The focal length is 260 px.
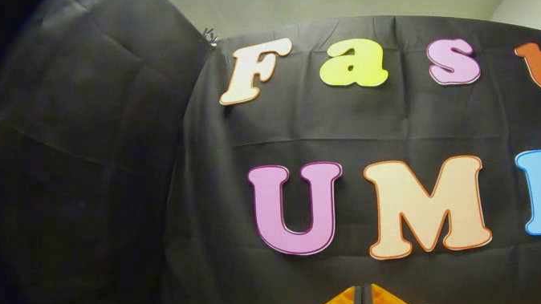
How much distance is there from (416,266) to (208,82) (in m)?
1.05

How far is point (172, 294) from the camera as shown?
784 mm

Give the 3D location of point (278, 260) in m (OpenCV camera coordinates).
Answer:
(0.005, 0.359, 0.704)

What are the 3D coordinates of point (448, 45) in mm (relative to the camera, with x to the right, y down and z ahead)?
(574, -453, 668)

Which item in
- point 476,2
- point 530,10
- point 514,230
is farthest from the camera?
point 476,2

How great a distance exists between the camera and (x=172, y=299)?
77.7cm

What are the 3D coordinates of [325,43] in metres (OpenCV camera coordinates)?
(0.172, -0.461, 0.869)

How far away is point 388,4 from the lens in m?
1.65

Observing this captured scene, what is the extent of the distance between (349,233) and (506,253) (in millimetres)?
456

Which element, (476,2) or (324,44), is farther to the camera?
(476,2)

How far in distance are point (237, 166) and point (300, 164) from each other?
0.730 feet

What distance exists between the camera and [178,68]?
3.029 feet

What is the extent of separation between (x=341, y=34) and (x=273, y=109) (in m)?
0.42

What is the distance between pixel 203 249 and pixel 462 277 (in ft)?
2.72

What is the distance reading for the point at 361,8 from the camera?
1.77 metres

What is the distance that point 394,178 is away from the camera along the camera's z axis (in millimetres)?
615

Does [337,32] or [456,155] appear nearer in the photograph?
[456,155]

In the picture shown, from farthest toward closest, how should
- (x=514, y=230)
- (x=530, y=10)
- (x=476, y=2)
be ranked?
(x=476, y=2) > (x=530, y=10) > (x=514, y=230)

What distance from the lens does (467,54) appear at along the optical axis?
0.63 meters

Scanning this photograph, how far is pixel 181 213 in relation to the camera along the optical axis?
0.88m

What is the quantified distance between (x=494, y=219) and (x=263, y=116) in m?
0.79

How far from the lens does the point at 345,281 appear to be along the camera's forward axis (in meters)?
0.59
